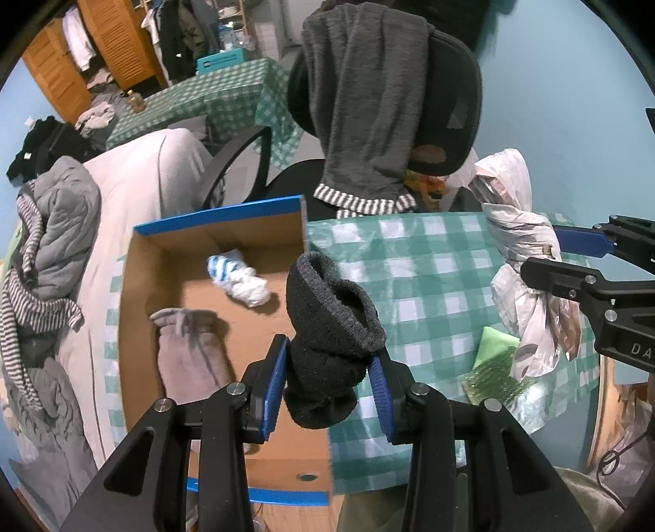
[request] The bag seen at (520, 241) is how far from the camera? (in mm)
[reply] 112 millimetres.
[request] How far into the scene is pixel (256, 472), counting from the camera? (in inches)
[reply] 8.5 inches.
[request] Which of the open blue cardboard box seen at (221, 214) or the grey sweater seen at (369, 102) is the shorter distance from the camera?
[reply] The open blue cardboard box.
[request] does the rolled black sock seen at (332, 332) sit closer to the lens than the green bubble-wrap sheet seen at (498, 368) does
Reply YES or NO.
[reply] YES.
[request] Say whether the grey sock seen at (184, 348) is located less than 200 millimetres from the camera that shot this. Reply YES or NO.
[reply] NO.
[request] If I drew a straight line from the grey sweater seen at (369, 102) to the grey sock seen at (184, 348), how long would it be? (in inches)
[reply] 22.5 inches.
